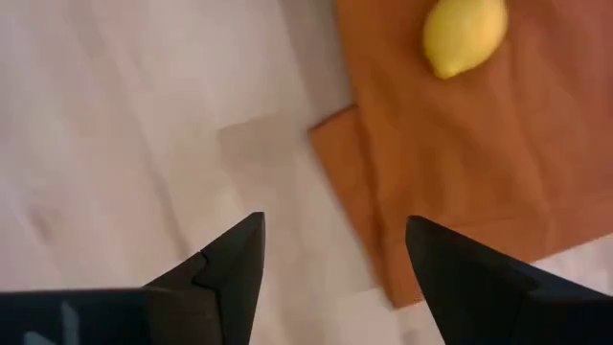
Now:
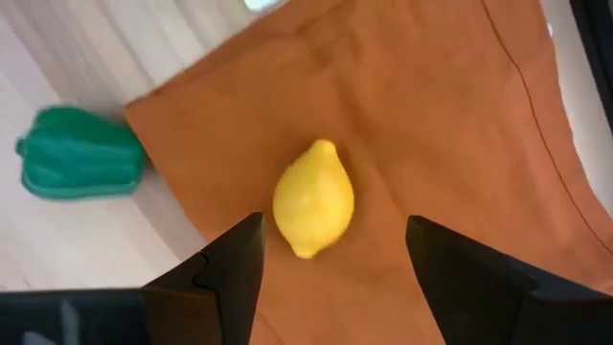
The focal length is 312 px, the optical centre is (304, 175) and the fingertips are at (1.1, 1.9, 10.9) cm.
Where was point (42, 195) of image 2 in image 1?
out of view
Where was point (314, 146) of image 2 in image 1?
out of view
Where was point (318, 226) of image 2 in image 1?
[477, 38]
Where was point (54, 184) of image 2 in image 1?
out of view
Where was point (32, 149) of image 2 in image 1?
out of view
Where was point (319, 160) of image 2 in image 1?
out of view
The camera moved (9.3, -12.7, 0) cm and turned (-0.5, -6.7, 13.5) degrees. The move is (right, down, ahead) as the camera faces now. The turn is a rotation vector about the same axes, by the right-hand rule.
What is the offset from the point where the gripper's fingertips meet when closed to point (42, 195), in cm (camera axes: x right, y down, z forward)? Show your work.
In image 1: out of view, so can't triangulate
Estimated depth ≈ 15.7 cm
Right of the camera ≈ -13.4 cm
Down from the camera ≈ 1.0 cm
From the fingertips = (right, down, depth) - fingertips = (-13.4, 1.0, 15.7) - (1.1, 1.9, 10.9) = (-14.5, -0.9, 4.8) cm
If I closed now, would that point be between the fingertips? no
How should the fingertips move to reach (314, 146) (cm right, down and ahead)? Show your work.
In image 1: out of view, so can't triangulate
Estimated depth ≈ 17.6 cm
Right of the camera = (x - centre x) · depth / focal length = (314 - 304) · 17.6 / 312 = 0.6 cm
Down from the camera = (y - centre y) · depth / focal length = (146 - 175) · 17.6 / 312 = -1.6 cm
From the fingertips = (right, down, depth) - fingertips = (0.6, -1.6, 17.6) - (1.1, 1.9, 10.9) = (-0.5, -3.5, 6.7) cm
If I closed now, would that point be between the fingertips? no
